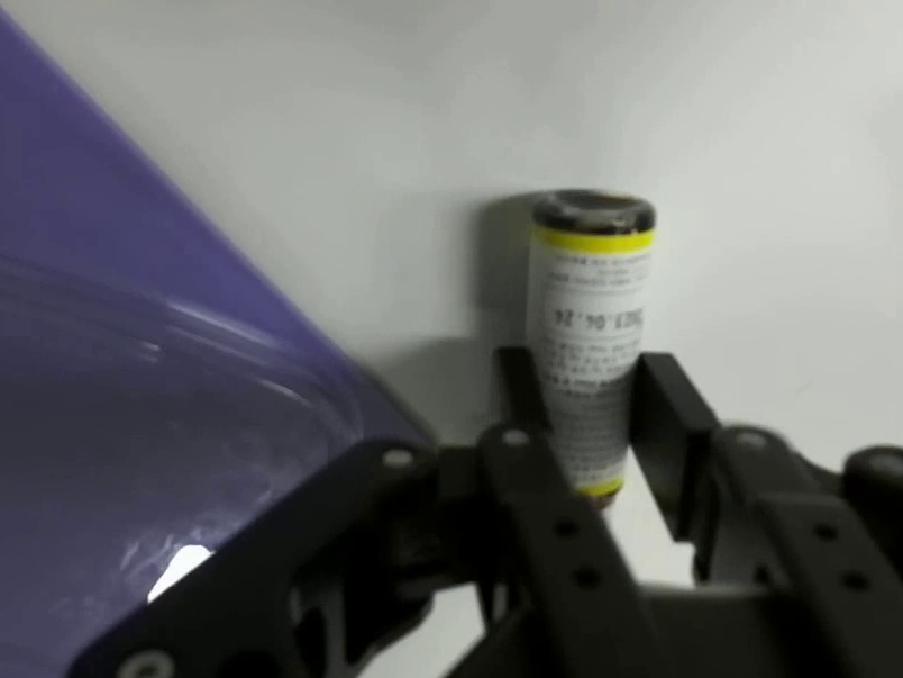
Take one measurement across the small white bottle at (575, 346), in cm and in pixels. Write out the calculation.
Physical size ≈ 2.2 cm
Edge pixels: (527, 343), (639, 351)
Apparent size = sqrt((639 - 527)^2 + (351 - 343)^2) = 112 px
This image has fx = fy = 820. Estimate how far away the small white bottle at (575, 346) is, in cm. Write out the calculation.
Depth = focal length * physical size / apparent size = 820 * 2.2 / 112 = 16.1 cm
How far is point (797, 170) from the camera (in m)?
0.169
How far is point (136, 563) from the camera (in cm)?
19.9
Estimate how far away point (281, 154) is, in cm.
16.5
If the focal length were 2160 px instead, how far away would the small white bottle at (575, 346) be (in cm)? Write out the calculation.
Depth = focal length * physical size / apparent size = 2160 * 2.2 / 112 = 42.4 cm
